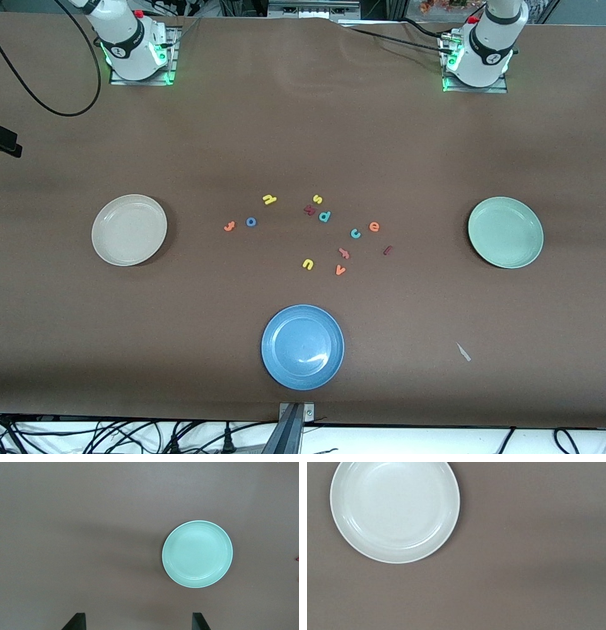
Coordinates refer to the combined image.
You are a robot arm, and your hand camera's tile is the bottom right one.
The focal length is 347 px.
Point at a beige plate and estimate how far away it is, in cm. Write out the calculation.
Position in the image: (396, 498)
Edge pixels: (329, 499), (460, 499)
Apparent span = 460 - 329 = 131 px
Real span ≈ 20.1 cm
Depth = focal length · real span / apparent span = 347 · 20.1 / 131 = 53.2 cm
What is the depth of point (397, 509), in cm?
55.1
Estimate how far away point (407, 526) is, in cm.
55.8
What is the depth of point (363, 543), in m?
0.560
